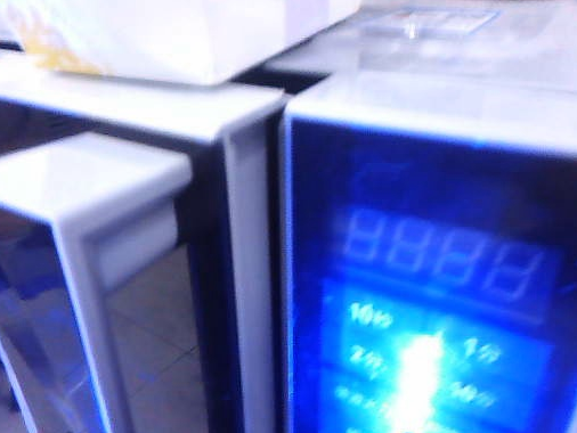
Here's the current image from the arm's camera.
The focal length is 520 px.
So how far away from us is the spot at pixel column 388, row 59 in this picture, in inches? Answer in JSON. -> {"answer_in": 6.1}
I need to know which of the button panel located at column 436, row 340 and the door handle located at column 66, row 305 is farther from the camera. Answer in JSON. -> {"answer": "button panel"}
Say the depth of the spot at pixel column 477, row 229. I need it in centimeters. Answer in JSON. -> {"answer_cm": 11.0}
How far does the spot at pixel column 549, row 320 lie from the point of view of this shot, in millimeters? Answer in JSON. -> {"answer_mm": 110}
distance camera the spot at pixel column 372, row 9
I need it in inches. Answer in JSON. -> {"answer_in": 9.7}
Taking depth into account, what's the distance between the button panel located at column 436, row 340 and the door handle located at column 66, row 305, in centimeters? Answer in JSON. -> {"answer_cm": 8.4}
